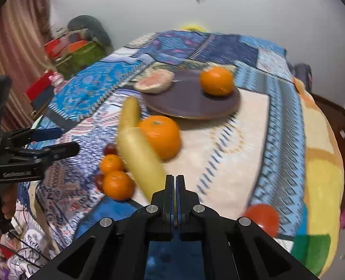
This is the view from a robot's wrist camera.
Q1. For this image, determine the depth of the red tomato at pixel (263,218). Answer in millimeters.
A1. 109 mm.

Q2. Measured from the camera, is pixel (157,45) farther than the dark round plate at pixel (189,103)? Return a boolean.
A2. True

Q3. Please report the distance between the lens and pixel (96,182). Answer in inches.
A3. 6.7 in.

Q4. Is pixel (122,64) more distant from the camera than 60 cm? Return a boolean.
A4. False

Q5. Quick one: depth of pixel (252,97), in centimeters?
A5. 26.4 cm.

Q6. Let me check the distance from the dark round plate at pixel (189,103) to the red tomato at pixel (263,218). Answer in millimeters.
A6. 219 mm.

